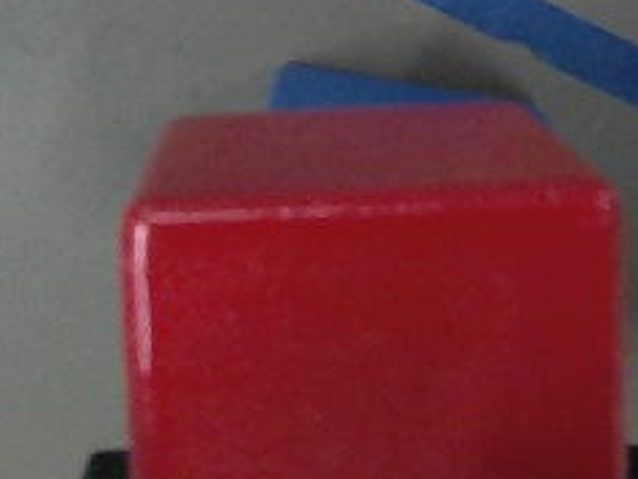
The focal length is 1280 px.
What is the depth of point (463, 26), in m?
0.224
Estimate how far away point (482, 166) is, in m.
0.135
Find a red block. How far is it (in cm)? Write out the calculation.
Position in the image: (372, 293)
Edge pixels: (131, 391), (620, 375)
Size in pixels = √((620 − 131)² + (391 − 375)²) = 489 px
Actual size ≈ 4.9 cm
Distance = focal length × actual size / size in pixels = 1280 × 4.9 / 489 = 12.8 cm
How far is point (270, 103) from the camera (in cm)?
22.5
